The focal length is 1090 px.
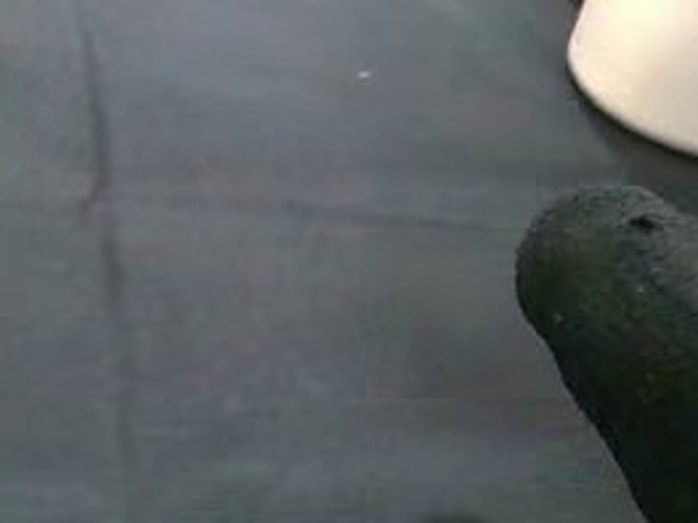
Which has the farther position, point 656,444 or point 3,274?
point 3,274

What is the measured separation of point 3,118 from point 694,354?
146mm

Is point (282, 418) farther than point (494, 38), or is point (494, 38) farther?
point (494, 38)

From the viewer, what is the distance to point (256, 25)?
0.236 m

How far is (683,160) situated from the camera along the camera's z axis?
9.09 inches

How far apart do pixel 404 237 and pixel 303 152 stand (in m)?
0.027

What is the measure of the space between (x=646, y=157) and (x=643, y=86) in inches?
0.59

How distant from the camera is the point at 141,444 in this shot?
0.147 metres

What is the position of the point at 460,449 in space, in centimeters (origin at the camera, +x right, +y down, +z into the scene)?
(1.6, 2.8, 16.1)

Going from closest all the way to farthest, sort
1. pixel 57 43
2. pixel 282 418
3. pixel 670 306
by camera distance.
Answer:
pixel 670 306 < pixel 282 418 < pixel 57 43

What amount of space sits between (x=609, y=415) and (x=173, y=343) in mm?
83

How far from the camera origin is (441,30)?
0.833 feet

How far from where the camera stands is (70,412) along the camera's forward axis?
14.8 cm

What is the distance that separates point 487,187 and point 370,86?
0.119ft

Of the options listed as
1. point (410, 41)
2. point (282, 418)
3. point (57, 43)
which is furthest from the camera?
point (410, 41)

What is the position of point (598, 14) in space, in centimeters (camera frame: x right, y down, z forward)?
(5.2, -5.2, 23.1)

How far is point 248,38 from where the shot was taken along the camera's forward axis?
0.232m

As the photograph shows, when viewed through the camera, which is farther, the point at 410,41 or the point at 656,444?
the point at 410,41

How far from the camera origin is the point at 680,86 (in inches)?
8.67

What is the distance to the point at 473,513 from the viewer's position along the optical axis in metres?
0.154

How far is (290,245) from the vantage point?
185 mm

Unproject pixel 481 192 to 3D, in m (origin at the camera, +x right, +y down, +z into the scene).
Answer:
(0.025, -0.013, 0.208)

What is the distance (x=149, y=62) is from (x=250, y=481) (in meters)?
0.102
